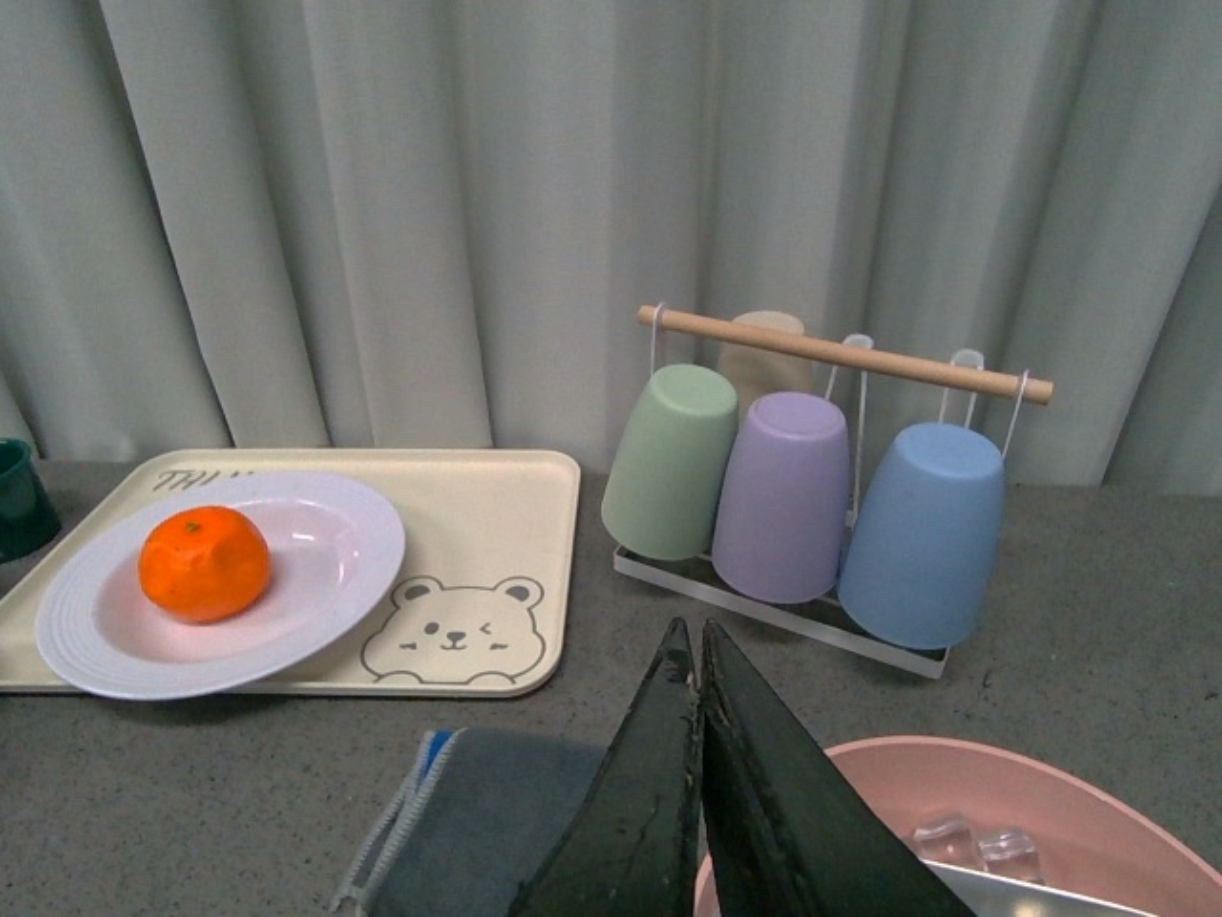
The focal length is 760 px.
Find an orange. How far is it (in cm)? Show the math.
Pixel: (203, 562)
Opposite edges: (182, 513), (224, 617)
Size in pixels = √((224 − 182)² + (617 − 513)²) = 112 px
Real size ≈ 7.3 cm
Distance = focal length × real size ÷ size in pixels = 760 × 7.3 ÷ 112 = 49.5 cm
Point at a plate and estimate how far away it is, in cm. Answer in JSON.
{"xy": [325, 575], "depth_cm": 54.0}
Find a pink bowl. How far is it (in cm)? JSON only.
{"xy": [974, 831], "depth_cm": 30.0}
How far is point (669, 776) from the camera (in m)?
0.071
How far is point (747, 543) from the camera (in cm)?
43.1
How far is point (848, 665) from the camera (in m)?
0.469
